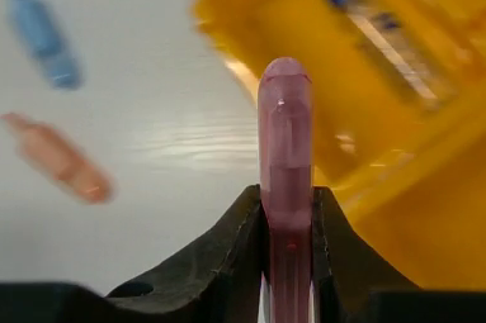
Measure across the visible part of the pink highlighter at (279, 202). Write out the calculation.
Actual size ≈ 1.2 cm
Edge pixels: (262, 202), (311, 202)
Apparent size = 311 − 262 = 49 px
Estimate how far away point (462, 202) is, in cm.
31.1
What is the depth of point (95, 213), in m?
0.375
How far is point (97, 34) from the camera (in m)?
0.386
